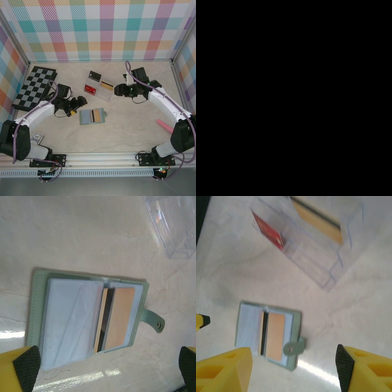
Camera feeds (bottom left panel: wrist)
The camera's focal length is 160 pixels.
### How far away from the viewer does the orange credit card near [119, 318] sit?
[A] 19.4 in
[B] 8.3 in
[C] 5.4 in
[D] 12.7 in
[B]

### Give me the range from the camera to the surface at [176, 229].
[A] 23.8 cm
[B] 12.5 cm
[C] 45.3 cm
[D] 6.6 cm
[A]

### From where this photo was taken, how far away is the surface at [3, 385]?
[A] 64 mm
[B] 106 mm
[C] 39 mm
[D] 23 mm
[A]

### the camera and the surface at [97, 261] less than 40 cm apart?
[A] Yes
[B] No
[A]

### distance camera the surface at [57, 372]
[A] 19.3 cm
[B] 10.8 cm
[A]

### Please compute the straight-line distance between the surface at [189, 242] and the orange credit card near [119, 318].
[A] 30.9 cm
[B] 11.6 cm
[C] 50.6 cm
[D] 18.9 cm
[D]

